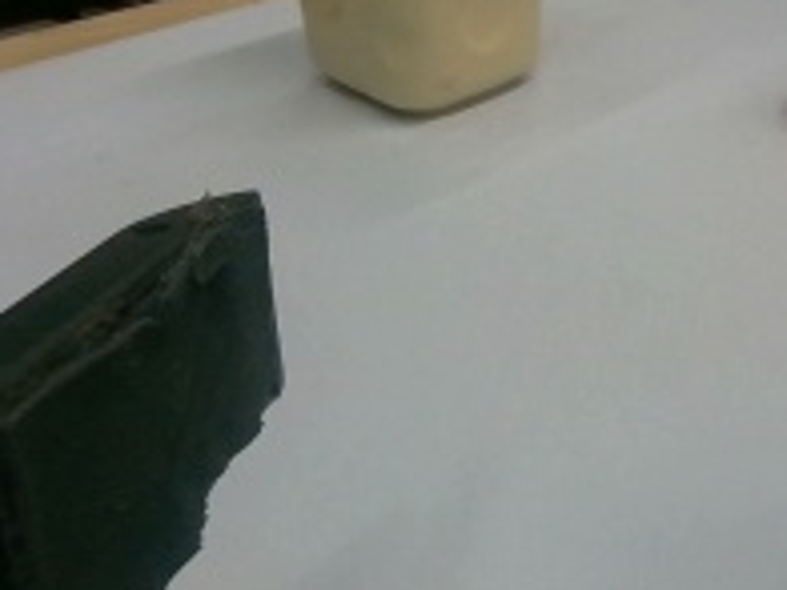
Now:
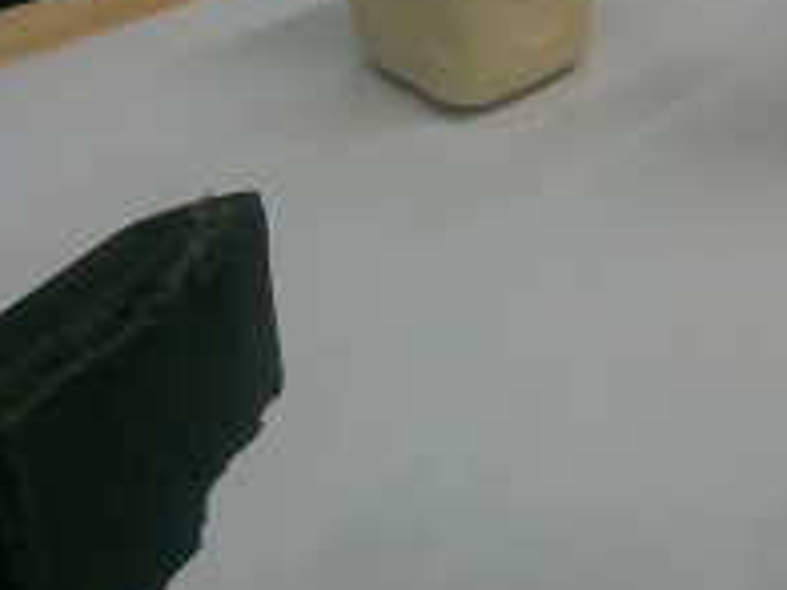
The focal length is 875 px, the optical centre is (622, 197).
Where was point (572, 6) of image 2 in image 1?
[520, 15]
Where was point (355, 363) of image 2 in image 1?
[296, 326]
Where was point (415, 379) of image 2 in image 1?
[358, 339]
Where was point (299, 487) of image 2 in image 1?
hidden
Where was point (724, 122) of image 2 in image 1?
[671, 123]
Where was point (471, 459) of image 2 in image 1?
[414, 407]
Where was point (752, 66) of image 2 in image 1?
[698, 79]
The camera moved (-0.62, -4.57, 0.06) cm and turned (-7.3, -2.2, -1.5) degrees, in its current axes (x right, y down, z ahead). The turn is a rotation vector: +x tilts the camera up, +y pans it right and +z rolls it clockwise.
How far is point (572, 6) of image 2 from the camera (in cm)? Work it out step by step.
Match in image 1: (520, 15)
Lens distortion: small
With the camera's turn undone = (520, 15) rotated by (7.3, 2.2, 1.5) degrees = (557, -107)
Disparity in y = -107 − 6 = -113 px
Pixels from centre = -107 − 197 = -304 px
Depth = (focal length × move down − pixels from centre × move ahead) / disparity = (875 × (-4.57) − (-304) × 0.06) / (-113) = (-3998.75 − (-18.24)) / (-113) = -3980.51 / (-113) = 35.2 cm
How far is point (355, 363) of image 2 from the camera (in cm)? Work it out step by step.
Match in image 1: (296, 326)
Lens distortion: small
With the camera's turn undone = (296, 326) rotated by (7.3, 2.2, 1.5) degrees = (335, 205)
Disparity in y = 205 − 363 = -158 px
Pixels from centre = 205 − 197 = 8 px
Depth = (focal length × move down − pixels from centre × move ahead) / disparity = (875 × (-4.57) − 8 × 0.06) / (-158) = (-3998.75 − 0.48) / (-158) = -3999.23 / (-158) = 25.3 cm
